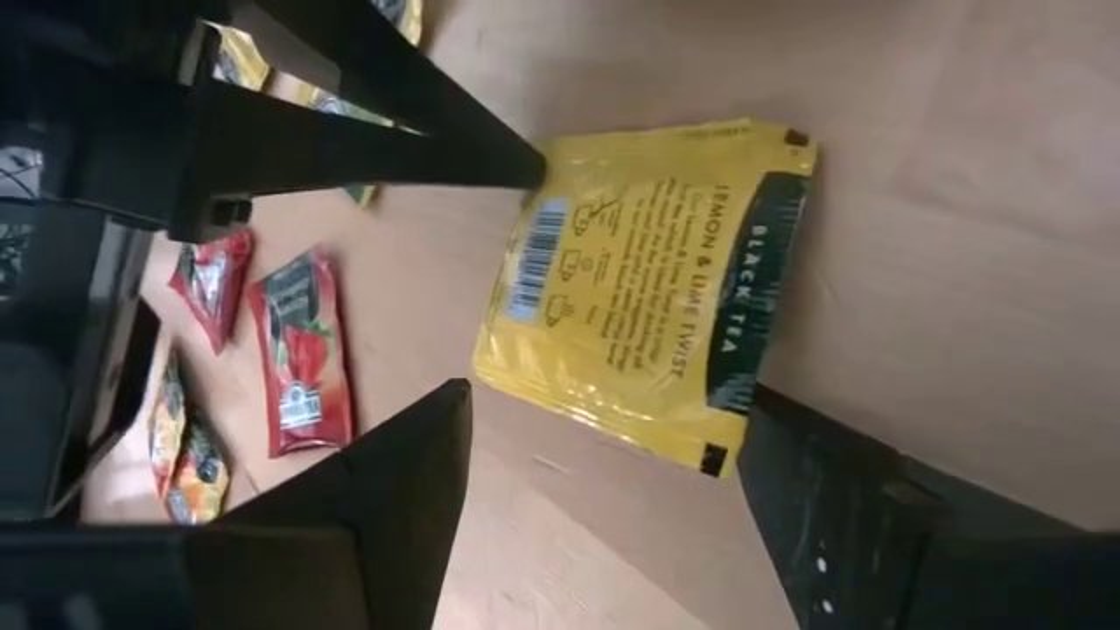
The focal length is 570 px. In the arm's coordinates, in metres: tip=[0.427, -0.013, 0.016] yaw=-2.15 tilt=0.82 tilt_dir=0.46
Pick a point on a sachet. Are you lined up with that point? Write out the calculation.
Sachet: pixel (639, 263)
Where the gripper would land if it went straight down: (629, 405)
Error right in the picture ≈ -0.001 m
Error up in the picture ≈ 0.029 m
Picture right, in the arm's axes = (cos(yaw), sin(yaw)) = (cos(-2.15), sin(-2.15)) = (-0.547, -0.837)
Picture up, in the arm's axes = (-sin(yaw), cos(yaw)) = (0.837, -0.547)
Move = error right × picture right + error up × picture up = -0.001 × (-0.547, -0.837) + 0.029 × (0.837, -0.547) = (0.025, -0.015) m
New position = tip + move = (0.427, -0.013) + (0.025, -0.015) = (0.452, -0.028) m
Distance to move = √(0.025² + (-0.015)²) = 0.029 m
Lined up (within 0.02 m)? 0.029 ≥ 0.02, so no
